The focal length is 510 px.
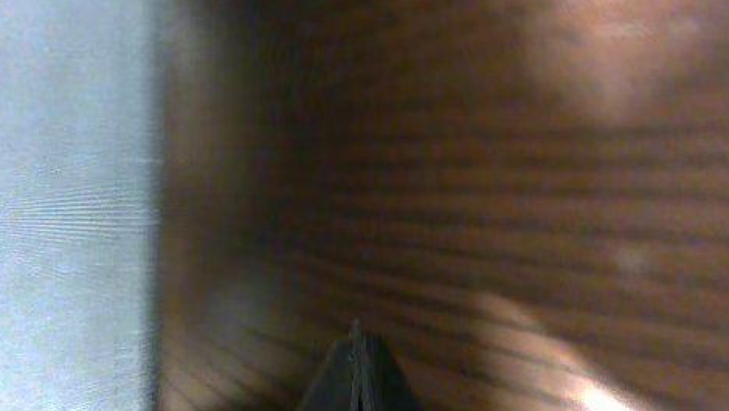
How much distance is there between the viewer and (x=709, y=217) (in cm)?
7.9

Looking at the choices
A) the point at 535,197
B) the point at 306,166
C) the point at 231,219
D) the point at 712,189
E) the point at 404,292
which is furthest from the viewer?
the point at 231,219

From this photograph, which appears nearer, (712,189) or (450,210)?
(712,189)

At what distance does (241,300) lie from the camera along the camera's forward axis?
0.179 m

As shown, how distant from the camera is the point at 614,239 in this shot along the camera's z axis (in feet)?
0.293

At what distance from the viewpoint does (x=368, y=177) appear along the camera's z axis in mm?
130

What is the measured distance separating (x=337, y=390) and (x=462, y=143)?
0.198ft

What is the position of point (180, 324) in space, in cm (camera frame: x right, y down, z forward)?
(-7.9, 5.1, 21.5)

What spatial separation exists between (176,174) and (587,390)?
0.168 metres

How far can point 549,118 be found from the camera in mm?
95

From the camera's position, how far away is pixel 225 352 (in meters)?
0.190

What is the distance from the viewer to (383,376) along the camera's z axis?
75 millimetres

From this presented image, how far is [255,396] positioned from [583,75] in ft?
0.489

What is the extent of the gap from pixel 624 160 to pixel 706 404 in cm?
4.2

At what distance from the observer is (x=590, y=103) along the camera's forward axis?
0.089 meters

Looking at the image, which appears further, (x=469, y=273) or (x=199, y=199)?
(x=199, y=199)

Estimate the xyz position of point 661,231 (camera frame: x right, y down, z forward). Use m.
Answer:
(0.049, 0.004, 0.084)

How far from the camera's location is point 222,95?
0.174 metres

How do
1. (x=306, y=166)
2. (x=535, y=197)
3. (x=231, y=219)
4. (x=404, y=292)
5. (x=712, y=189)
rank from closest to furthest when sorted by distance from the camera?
(x=712, y=189), (x=535, y=197), (x=404, y=292), (x=306, y=166), (x=231, y=219)

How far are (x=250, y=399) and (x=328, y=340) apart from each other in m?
0.054

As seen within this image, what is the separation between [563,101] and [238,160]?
112mm

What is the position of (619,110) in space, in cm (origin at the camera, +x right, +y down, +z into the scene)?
(4.4, -1.6, 8.6)

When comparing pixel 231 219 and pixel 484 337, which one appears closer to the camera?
pixel 484 337
